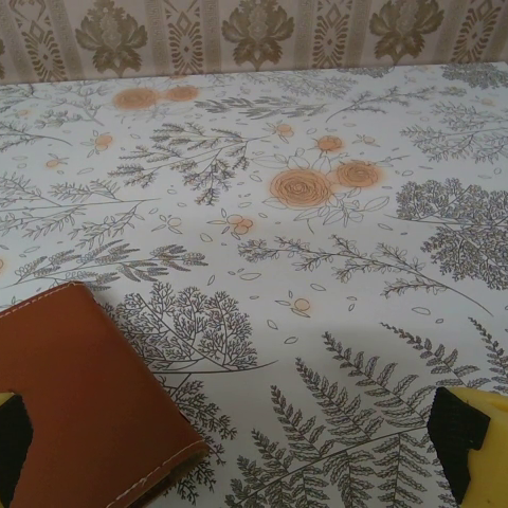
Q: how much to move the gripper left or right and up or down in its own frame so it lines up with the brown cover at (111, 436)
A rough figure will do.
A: 4 cm left, 5 cm down
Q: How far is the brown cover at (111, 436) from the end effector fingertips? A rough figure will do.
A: about 8 cm
